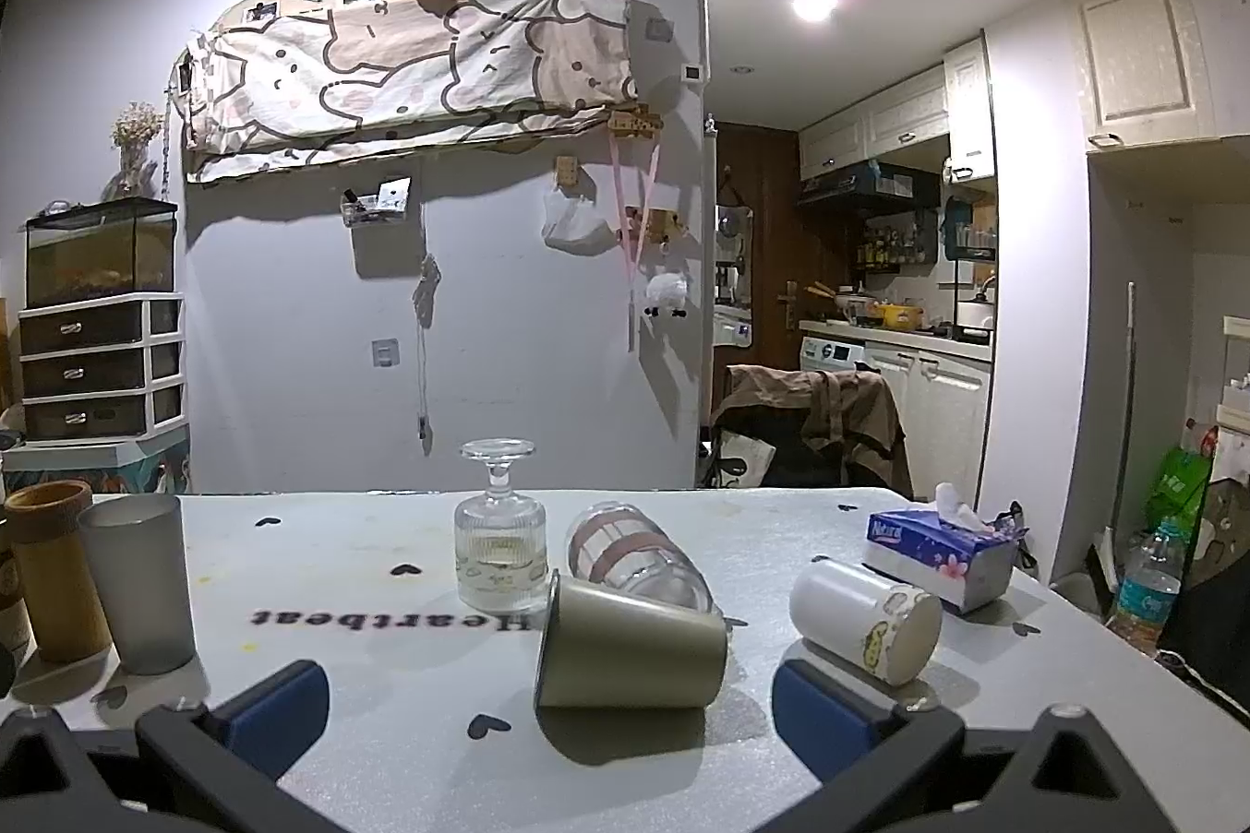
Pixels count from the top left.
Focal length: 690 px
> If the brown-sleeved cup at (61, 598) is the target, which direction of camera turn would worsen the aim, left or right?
right
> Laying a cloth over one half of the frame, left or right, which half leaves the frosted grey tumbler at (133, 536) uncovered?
right
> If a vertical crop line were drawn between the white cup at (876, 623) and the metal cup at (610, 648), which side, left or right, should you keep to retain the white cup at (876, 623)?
right
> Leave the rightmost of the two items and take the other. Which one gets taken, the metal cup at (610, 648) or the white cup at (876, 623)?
the metal cup
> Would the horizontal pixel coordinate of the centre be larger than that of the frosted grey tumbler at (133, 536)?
yes
